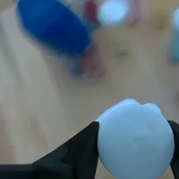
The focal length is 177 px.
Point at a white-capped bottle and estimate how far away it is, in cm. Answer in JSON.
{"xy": [135, 143], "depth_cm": 8.5}
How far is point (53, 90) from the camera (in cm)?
27.0
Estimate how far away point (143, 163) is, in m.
0.085
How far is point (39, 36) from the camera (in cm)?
13.4
